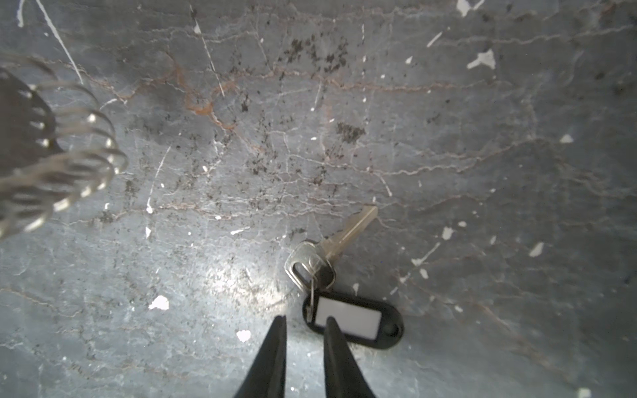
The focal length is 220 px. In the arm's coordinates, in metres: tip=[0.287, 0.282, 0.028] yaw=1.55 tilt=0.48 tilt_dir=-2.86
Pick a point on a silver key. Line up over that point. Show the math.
Silver key: at (344, 234)
Spot straight below the gripper: (313, 307)
Error right in the image: about 0.015 m
Error up in the image: about 0.035 m
Image right, in the arm's axes = (cos(yaw), sin(yaw)) = (cos(1.55), sin(1.55)) = (0.021, 1.000)
Image up, in the arm's axes = (-sin(yaw), cos(yaw)) = (-1.000, 0.021)
Move = error right * image right + error up * image up = 0.015 * (0.021, 1.000) + 0.035 * (-1.000, 0.021) = (-0.035, 0.016) m
New position = tip + move = (0.287, 0.282) + (-0.035, 0.016) = (0.252, 0.298) m
Distance to move = sqrt((-0.035)^2 + 0.016^2) = 0.038 m
Already lined up (within 0.02 m)? 0.038 >= 0.02, so no
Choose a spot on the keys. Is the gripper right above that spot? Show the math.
Keys: at (352, 320)
Spot straight below the gripper: (313, 307)
Error right in the image: about 0.019 m
Error up in the image: about -0.005 m
Image right, in the arm's axes = (cos(yaw), sin(yaw)) = (cos(1.55), sin(1.55)) = (0.021, 1.000)
Image up, in the arm's axes = (-sin(yaw), cos(yaw)) = (-1.000, 0.021)
Move = error right * image right + error up * image up = 0.019 * (0.021, 1.000) + (-0.005) * (-1.000, 0.021) = (0.005, 0.019) m
New position = tip + move = (0.287, 0.282) + (0.005, 0.019) = (0.292, 0.301) m
Distance to move = sqrt(0.005^2 + 0.019^2) = 0.01965 m
Lined up (within 0.02 m)? 0.01965 < 0.02, so yes
